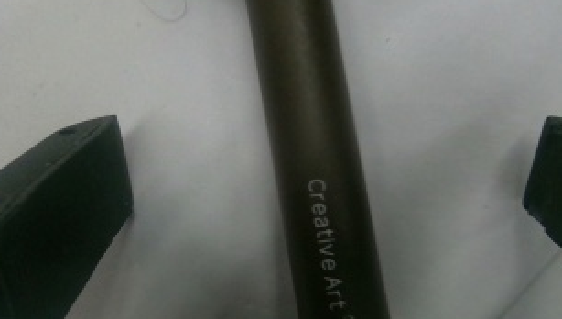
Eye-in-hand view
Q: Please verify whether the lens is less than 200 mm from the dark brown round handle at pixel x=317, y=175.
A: yes
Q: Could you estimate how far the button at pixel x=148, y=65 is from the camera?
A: not in this picture
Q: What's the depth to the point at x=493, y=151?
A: 95 mm
